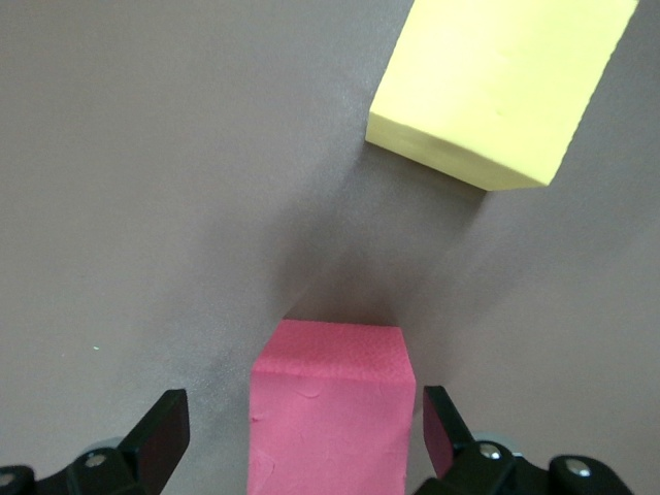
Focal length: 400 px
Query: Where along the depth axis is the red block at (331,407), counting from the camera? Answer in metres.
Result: About 0.143 m from the camera.
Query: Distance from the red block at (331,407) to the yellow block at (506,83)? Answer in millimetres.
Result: Looks like 122 mm.
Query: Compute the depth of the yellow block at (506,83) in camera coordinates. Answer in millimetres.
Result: Around 121 mm.
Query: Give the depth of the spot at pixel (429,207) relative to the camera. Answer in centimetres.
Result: 18.7 cm.
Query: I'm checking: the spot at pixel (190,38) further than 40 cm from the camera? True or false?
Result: false
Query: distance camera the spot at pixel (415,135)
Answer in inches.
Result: That's 5.3 in.
